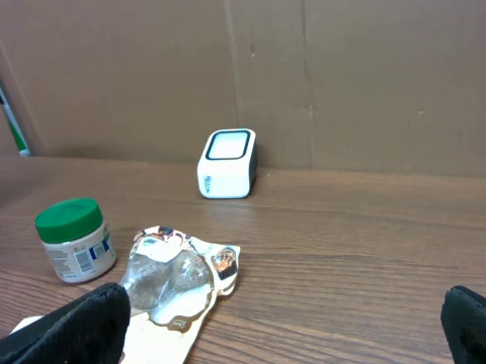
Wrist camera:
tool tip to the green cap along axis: 25 cm
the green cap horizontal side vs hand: left
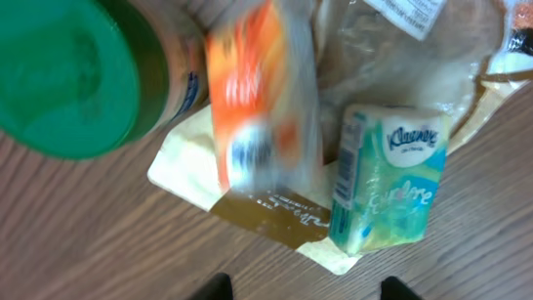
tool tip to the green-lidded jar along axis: 4 cm
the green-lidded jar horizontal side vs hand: left
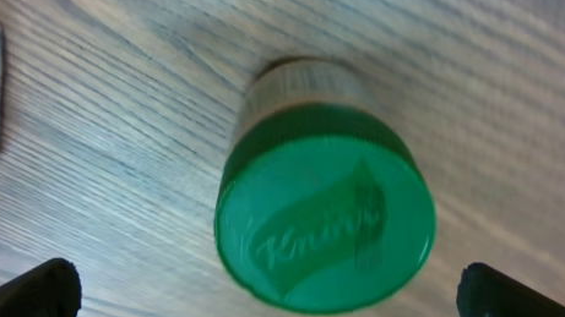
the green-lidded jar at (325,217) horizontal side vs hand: right
